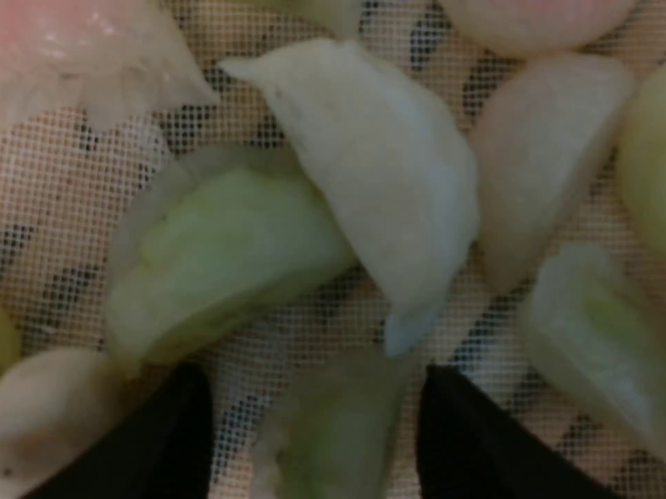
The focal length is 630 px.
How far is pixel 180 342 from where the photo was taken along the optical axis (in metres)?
0.100

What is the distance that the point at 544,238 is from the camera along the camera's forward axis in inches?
4.39

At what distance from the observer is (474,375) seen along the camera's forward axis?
0.117 meters

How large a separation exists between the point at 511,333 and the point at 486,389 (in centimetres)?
1.1

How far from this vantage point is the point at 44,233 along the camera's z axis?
11.2cm

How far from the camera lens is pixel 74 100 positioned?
0.355ft

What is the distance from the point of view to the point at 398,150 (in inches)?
3.81

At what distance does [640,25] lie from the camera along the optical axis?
0.121 meters

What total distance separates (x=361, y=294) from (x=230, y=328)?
26 millimetres

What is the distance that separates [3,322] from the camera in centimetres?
10.5

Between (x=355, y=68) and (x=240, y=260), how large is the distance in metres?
0.035

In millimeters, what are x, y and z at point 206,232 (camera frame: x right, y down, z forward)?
(-20, -3, 96)

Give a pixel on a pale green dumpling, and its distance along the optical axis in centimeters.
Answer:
(336,430), 10.4 centimeters

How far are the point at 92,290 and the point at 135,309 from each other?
22mm

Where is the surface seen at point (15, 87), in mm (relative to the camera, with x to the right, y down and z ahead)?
(-54, -28, 105)
